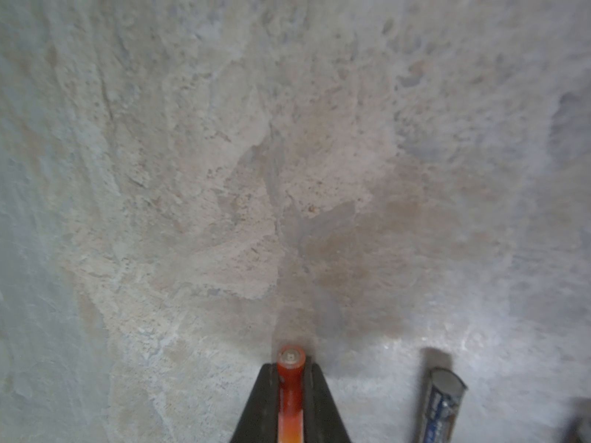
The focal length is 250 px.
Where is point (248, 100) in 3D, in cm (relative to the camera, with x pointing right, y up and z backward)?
(-1.3, 3.1, -7.0)

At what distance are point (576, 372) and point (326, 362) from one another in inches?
2.85

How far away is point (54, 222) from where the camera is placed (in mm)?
99

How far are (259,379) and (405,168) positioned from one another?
0.248 ft

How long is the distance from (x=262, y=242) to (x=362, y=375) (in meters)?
0.06

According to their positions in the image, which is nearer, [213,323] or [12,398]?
[213,323]

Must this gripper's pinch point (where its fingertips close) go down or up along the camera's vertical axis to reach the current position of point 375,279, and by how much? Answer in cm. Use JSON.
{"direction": "up", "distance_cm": 3.7}

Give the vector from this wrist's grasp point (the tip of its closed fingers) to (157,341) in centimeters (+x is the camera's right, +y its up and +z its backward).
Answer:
(-6.0, 0.5, -1.2)

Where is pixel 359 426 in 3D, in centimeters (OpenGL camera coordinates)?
(2.5, -7.4, -9.3)

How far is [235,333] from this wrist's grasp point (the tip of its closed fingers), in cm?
2.7

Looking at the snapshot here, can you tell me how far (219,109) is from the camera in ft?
0.24

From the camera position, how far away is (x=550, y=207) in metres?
0.06

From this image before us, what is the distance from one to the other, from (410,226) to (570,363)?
0.195 ft

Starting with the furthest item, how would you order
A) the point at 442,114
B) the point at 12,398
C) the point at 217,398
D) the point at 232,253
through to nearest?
the point at 12,398, the point at 217,398, the point at 232,253, the point at 442,114

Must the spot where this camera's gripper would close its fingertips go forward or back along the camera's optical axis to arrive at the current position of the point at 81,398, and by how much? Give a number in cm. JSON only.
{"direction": "forward", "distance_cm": 3.8}

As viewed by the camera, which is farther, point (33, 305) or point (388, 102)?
point (33, 305)

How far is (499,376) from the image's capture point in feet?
0.25

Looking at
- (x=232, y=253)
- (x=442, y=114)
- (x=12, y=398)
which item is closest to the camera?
(x=442, y=114)

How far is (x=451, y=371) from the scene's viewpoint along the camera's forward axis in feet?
0.26

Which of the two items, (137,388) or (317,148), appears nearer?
(317,148)

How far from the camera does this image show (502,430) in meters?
0.08

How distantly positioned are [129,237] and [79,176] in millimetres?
26

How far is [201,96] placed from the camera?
0.07 metres

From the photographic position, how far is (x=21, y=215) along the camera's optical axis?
0.10 m

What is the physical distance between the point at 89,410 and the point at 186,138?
0.515 feet

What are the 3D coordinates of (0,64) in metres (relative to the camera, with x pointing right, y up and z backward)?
(-0.098, 0.049, -0.084)

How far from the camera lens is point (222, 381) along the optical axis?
10.4 cm
